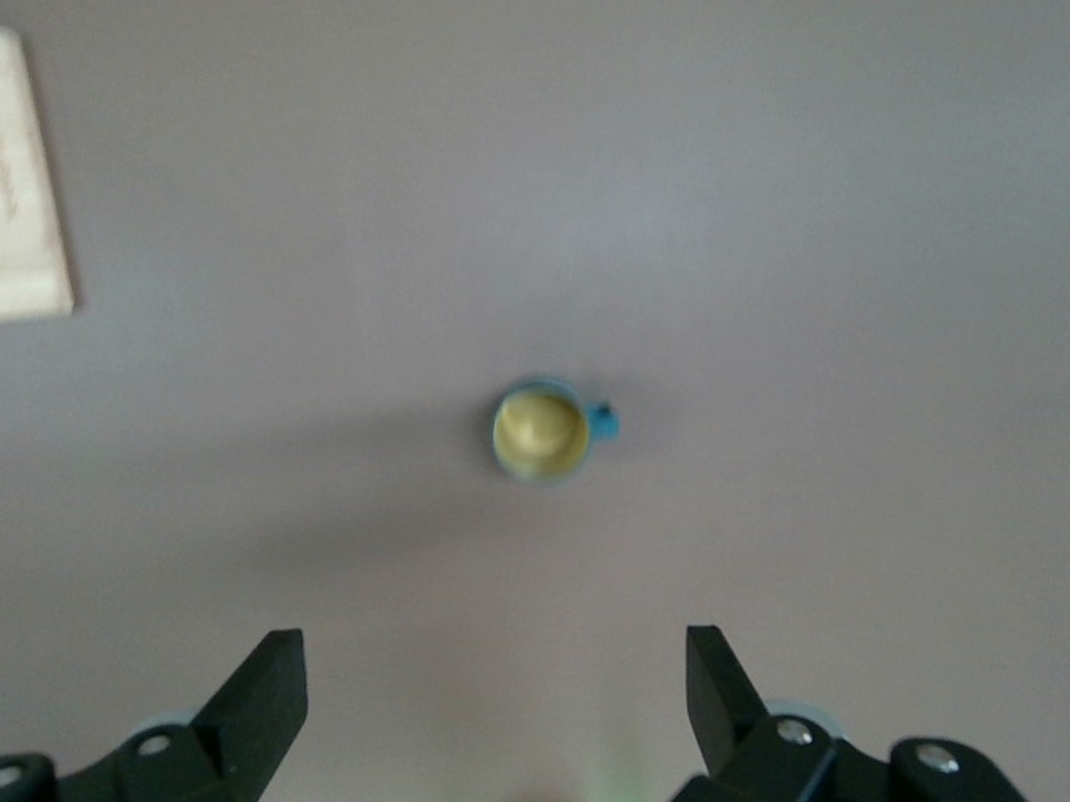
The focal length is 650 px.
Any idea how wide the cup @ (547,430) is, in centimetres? 9.6
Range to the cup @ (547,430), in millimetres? 613
